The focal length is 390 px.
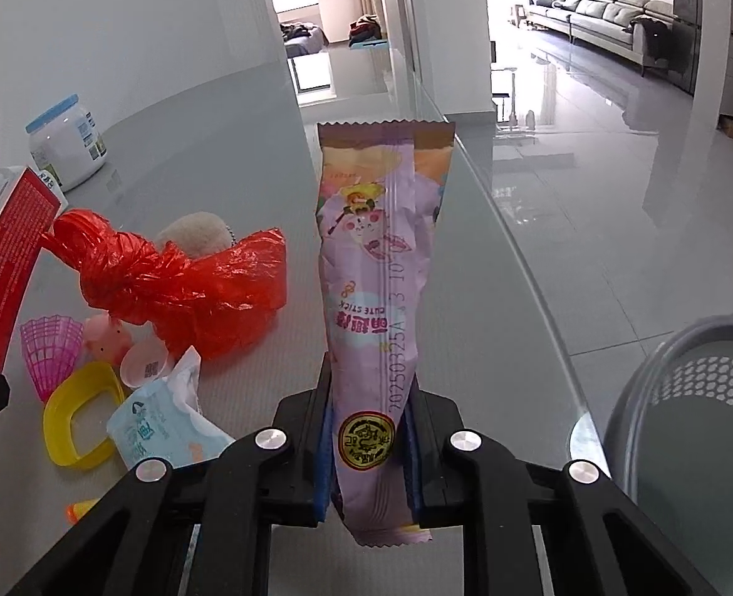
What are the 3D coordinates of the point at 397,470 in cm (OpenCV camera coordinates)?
(0.7, 4.2, 8.7)

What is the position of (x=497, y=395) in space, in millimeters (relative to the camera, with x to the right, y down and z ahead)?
(67, 51, 186)

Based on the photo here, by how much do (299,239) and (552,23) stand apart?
617.2 cm

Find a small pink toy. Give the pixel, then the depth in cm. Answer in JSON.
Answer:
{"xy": [107, 336], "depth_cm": 22.0}

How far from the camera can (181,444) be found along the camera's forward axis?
14.9 cm

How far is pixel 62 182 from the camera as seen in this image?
50.7 cm

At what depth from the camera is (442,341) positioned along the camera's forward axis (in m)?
0.21

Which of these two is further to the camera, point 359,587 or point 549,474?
point 359,587

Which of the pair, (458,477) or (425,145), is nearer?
(458,477)

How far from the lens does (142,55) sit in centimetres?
112.6

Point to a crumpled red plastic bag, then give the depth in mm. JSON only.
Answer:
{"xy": [188, 282], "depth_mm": 189}

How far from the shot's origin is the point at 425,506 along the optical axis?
0.06 m

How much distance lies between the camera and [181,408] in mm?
157

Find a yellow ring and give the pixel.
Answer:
[81,415]

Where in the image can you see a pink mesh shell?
[49,352]

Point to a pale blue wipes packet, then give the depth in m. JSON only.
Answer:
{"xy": [163, 427], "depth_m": 0.152}

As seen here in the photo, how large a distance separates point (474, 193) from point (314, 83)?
0.51 m

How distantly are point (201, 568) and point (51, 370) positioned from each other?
267 mm

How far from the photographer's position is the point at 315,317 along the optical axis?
0.24 m

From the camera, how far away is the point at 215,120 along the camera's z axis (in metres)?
0.60

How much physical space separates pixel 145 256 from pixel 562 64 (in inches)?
170.58

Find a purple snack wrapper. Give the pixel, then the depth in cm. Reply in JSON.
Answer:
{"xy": [376, 277], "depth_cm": 8.6}

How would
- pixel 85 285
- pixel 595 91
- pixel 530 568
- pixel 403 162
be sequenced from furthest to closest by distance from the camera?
pixel 595 91 → pixel 85 285 → pixel 403 162 → pixel 530 568
